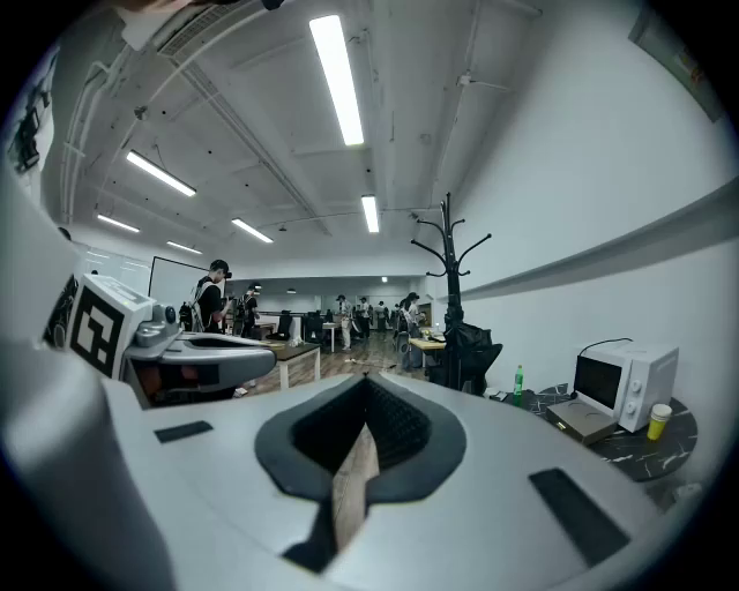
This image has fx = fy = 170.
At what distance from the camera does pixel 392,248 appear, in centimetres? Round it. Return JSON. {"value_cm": 455}
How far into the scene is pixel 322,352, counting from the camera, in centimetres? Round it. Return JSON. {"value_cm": 421}
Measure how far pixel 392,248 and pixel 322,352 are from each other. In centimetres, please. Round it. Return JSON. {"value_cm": 325}
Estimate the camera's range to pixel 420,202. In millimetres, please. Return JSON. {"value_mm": 3028}
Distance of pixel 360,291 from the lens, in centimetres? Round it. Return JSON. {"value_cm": 501}
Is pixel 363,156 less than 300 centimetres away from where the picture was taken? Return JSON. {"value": true}
